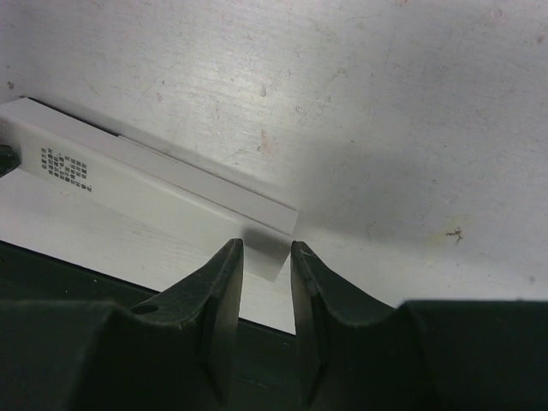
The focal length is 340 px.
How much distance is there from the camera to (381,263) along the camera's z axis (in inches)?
7.01

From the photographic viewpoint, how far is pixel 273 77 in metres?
0.142

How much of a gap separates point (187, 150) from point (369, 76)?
9.1 cm

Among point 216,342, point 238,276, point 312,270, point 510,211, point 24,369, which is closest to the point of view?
point 24,369

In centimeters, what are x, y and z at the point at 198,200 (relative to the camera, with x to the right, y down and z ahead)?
(-3.3, -0.2, 15.2)

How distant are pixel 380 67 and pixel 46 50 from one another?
0.502 ft

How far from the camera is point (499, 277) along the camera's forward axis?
0.167 meters

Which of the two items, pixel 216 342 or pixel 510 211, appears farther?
pixel 510 211

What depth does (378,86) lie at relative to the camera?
0.444 ft

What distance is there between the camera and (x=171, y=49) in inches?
5.72

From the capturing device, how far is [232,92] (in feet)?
0.489

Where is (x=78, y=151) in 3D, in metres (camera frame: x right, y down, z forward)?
(-0.087, -0.024, 0.150)

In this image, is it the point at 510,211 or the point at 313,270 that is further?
the point at 510,211

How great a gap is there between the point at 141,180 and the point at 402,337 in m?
0.139

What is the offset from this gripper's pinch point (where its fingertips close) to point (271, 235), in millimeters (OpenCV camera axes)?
(2, -5, 2)

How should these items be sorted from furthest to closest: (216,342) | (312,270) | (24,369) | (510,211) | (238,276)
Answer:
(510,211), (238,276), (312,270), (216,342), (24,369)

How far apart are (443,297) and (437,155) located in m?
0.083

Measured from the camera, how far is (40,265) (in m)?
0.243

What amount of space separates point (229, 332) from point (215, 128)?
9.6 centimetres

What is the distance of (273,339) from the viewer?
0.750 ft

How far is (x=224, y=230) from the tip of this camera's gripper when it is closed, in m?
0.021

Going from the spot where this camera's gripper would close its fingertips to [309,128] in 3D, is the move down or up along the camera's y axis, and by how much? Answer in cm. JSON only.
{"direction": "up", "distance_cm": 5.3}

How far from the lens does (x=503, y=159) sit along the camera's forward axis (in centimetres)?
13.9

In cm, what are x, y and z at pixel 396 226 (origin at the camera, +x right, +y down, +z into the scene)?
(6.1, 1.1, 16.5)

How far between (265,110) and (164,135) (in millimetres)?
54

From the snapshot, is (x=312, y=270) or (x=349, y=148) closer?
(x=312, y=270)

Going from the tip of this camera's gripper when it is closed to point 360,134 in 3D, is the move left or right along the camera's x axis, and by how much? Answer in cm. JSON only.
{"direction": "right", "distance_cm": 4.1}
